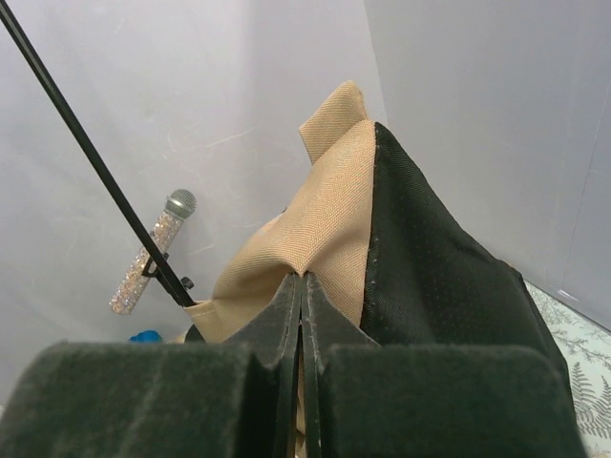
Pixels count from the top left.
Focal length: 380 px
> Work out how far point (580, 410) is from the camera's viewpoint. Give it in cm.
about 47.5 cm
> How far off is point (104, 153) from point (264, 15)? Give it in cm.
about 34.6 cm
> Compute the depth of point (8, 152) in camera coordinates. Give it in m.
about 0.558 m
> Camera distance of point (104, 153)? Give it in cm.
about 61.1 cm
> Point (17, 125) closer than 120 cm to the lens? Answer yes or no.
yes
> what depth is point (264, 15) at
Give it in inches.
about 24.0 in
